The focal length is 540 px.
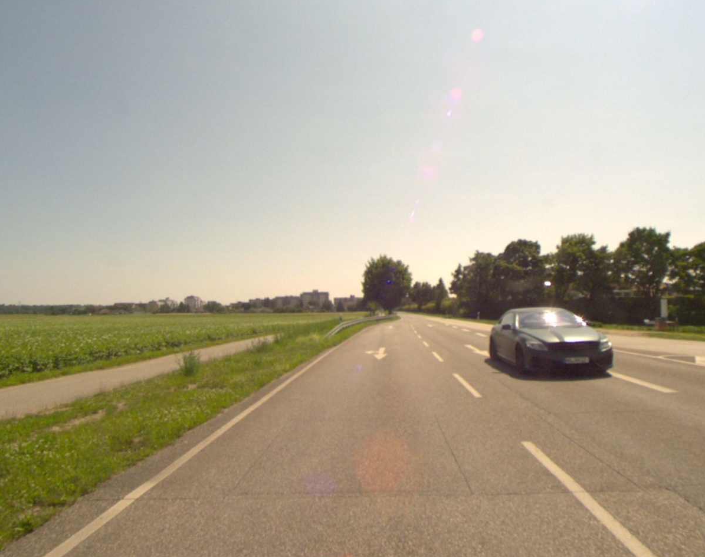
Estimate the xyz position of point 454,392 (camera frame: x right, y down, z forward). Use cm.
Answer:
(198, 219, 1005)

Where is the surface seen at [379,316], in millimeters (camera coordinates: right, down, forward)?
(3259, 4548, 61925)

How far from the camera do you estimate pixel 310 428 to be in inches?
297

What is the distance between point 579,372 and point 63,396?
11.4 meters

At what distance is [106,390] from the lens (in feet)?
40.1

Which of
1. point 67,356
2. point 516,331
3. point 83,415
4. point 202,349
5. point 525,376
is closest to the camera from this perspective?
point 83,415

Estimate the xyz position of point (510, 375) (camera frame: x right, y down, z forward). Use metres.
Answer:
(3.66, 2.24, 12.01)

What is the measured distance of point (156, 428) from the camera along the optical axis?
739 centimetres

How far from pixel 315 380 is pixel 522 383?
15.2 feet

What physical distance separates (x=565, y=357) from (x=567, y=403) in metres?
3.56

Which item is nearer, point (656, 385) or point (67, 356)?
point (656, 385)

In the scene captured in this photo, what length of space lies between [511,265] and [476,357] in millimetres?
63684

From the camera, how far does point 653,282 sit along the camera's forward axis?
76234 mm

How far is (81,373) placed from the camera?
15929 mm

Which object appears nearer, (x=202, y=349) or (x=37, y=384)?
(x=37, y=384)

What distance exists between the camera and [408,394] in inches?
395

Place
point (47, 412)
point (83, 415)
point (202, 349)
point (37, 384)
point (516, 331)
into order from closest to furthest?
point (83, 415), point (47, 412), point (516, 331), point (37, 384), point (202, 349)

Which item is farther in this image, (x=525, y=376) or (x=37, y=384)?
(x=37, y=384)

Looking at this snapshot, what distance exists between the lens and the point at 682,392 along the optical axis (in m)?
8.98

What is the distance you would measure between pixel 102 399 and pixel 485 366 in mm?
9044

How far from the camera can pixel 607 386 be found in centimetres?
997

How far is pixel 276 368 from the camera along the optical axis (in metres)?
14.7

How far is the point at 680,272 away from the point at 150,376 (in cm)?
8065
